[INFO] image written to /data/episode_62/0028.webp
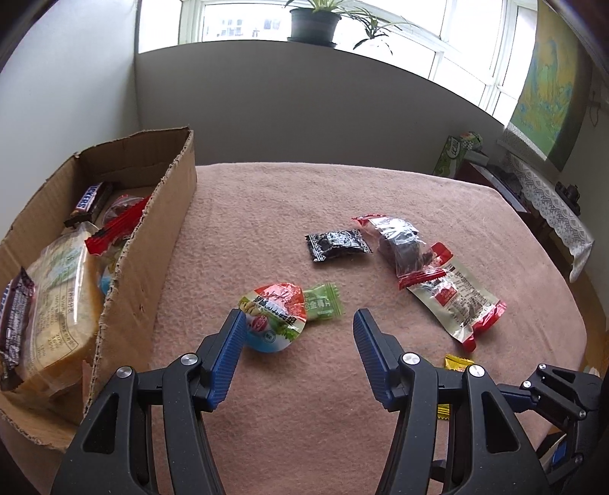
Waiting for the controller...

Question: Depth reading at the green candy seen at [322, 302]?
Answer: From the look of it, the green candy seen at [322, 302] is 15.0 cm from the camera.

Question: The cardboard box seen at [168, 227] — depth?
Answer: The cardboard box seen at [168, 227] appears at a camera distance of 13.9 cm.

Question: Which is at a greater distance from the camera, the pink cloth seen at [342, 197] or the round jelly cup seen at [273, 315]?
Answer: Comparing how far the pink cloth seen at [342, 197] and the round jelly cup seen at [273, 315] are from the camera, the farther is the pink cloth.

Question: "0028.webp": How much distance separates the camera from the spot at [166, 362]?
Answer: From the lens, the spot at [166, 362] is about 10.8 cm away.

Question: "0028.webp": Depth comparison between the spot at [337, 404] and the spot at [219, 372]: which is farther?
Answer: Ranking the spot at [337, 404] and the spot at [219, 372] by depth, the farther comes out as the spot at [337, 404].

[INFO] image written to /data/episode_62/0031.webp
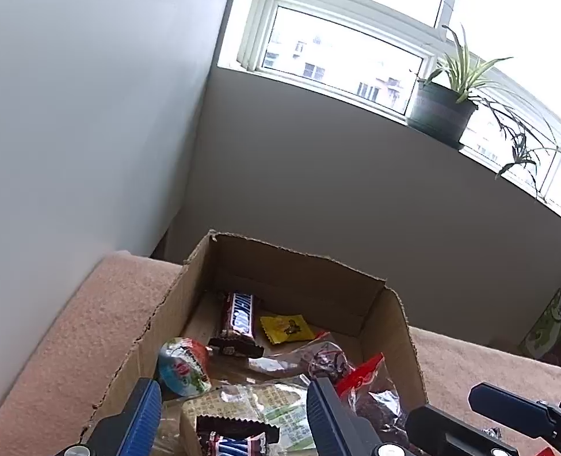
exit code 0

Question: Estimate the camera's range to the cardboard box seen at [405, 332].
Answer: In this image, the depth of the cardboard box seen at [405, 332] is roughly 24.1 cm.

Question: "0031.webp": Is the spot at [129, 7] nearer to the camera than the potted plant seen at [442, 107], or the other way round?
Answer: From the camera's viewpoint, the closer of the potted plant seen at [442, 107] and the spot at [129, 7] is the spot at [129, 7].

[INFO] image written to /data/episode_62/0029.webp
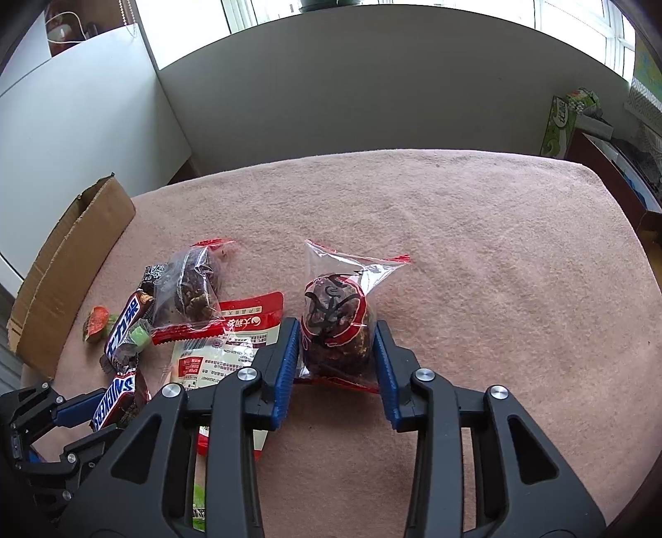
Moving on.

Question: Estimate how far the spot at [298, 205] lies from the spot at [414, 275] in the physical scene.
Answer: The distance separating the spot at [414, 275] and the spot at [298, 205] is roughly 10.7 cm.

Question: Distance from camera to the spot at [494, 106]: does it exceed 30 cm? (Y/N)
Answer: Y.

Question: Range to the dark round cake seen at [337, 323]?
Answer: The dark round cake seen at [337, 323] lies at roughly 10.0 cm from the camera.

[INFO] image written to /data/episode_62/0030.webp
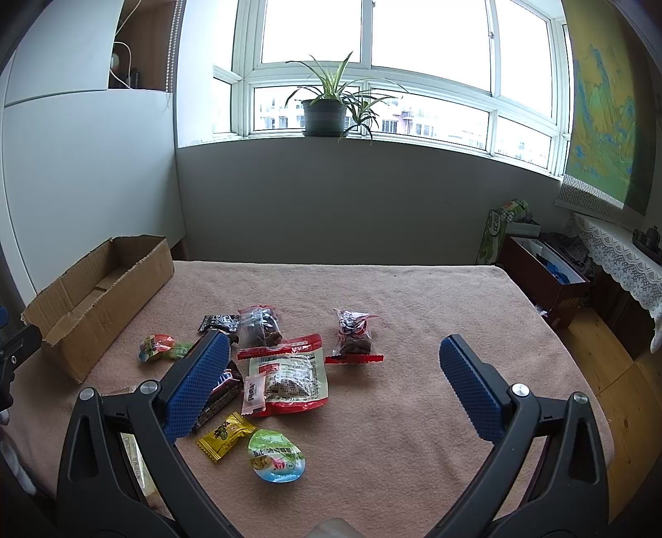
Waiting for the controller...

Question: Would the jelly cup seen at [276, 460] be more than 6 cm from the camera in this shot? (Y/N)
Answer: Y.

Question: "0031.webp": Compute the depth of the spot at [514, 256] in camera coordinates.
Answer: Relative to the camera, the spot at [514, 256] sits at a depth of 80.6 cm.

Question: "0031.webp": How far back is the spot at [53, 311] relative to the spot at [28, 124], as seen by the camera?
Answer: The depth offset of the spot at [53, 311] relative to the spot at [28, 124] is 7.3 cm.

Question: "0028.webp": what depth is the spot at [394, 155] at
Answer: The depth of the spot at [394, 155] is 77.7 cm.

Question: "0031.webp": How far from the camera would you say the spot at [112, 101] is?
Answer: The spot at [112, 101] is at a depth of 26.3 cm.

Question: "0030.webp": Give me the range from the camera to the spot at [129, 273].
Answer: Looking through the camera, the spot at [129, 273] is about 24.5 cm away.

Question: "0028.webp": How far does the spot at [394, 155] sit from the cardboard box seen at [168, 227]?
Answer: Measured in 3D, the distance from the cardboard box seen at [168, 227] to the spot at [394, 155] is 85.2 cm.

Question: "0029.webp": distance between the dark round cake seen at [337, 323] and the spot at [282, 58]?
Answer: The spot at [282, 58] lies at a distance from the dark round cake seen at [337, 323] of about 63.4 cm.

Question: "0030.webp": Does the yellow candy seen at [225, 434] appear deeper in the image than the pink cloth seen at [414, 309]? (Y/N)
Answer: N.

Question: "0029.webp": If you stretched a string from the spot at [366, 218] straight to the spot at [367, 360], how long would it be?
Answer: The distance of the spot at [366, 218] from the spot at [367, 360] is about 10.3 cm.

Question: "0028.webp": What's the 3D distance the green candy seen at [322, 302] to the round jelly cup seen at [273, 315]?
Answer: As the crow flies, the green candy seen at [322, 302] to the round jelly cup seen at [273, 315] is 4.0 cm.

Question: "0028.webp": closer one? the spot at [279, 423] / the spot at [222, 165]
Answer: In the depth comparison of the spot at [279, 423] and the spot at [222, 165], the closer one is the spot at [279, 423].

